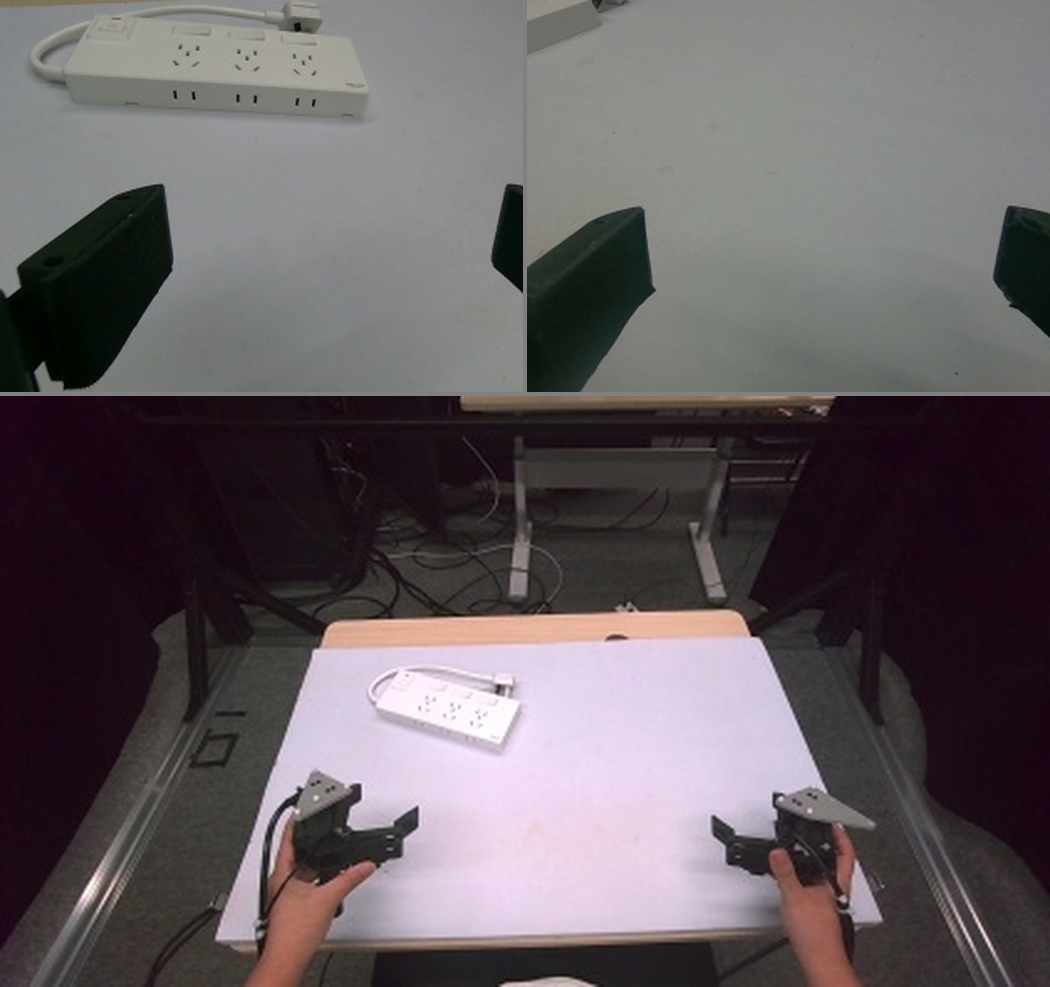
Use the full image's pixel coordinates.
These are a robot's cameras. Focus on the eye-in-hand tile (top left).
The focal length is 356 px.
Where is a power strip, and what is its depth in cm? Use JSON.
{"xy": [214, 69], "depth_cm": 25.4}
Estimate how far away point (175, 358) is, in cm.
15.2
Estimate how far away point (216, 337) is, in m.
0.160
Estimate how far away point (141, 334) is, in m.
0.156
